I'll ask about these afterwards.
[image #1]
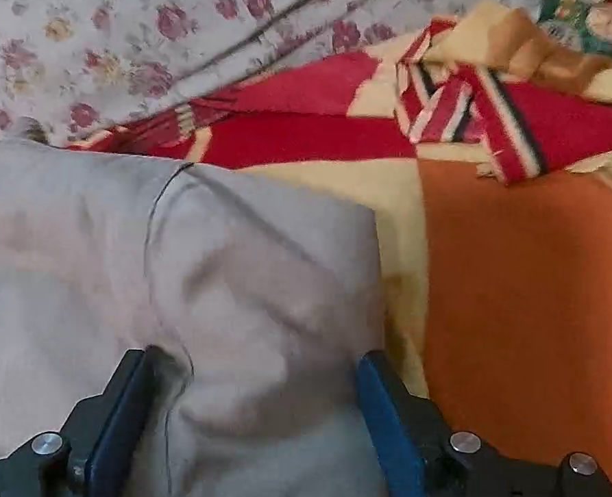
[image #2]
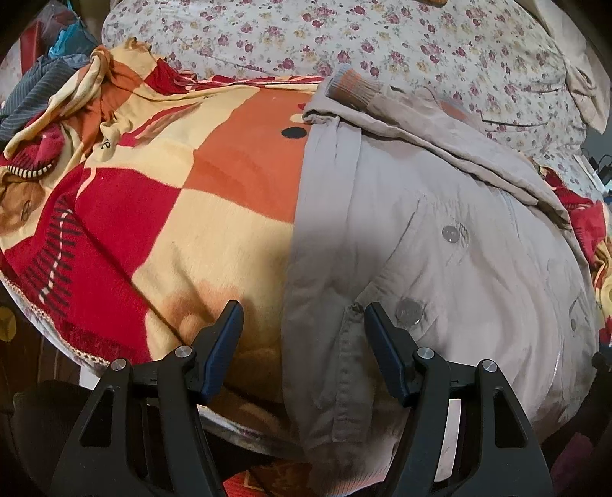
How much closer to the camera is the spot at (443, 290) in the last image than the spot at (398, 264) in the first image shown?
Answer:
4.4 centimeters.
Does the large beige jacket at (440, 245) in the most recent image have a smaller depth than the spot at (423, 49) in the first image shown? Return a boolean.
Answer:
True
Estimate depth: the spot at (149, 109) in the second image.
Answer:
30.4 centimeters.
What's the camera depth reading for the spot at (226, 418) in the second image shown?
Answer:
9.6 centimeters.
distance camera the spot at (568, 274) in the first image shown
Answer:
13.9 centimeters.
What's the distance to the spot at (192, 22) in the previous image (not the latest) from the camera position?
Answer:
26.5 centimeters.
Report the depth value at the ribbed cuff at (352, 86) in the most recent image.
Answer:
21.3 centimeters.
